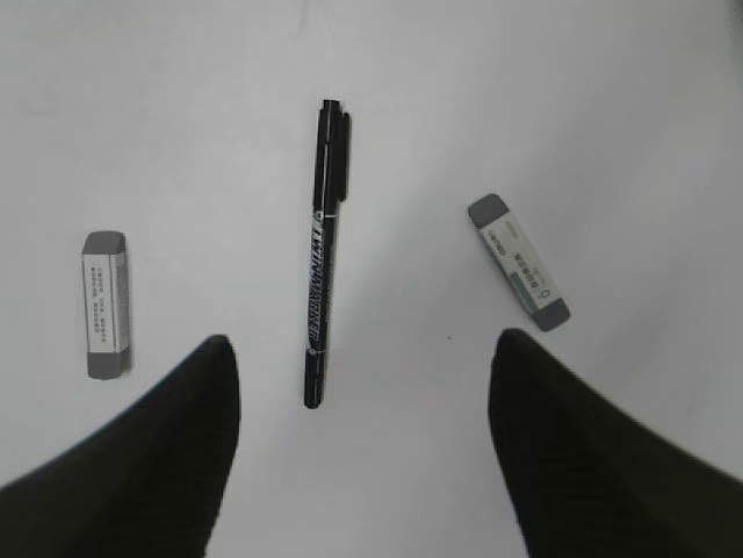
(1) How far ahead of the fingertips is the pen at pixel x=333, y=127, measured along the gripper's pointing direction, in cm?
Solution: I'd say 14 cm.
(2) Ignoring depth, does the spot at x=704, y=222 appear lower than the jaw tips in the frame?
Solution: No.
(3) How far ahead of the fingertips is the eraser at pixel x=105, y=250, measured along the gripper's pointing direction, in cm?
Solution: I'd say 13 cm.
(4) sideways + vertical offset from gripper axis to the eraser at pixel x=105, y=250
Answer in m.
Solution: The sideways and vertical offset from the gripper's axis to the eraser at pixel x=105, y=250 is 0.11 m left and 0.03 m down.
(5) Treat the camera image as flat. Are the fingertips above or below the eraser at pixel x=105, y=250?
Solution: The fingertips appear below the eraser at pixel x=105, y=250 in the camera image.
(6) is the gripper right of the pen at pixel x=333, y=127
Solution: yes
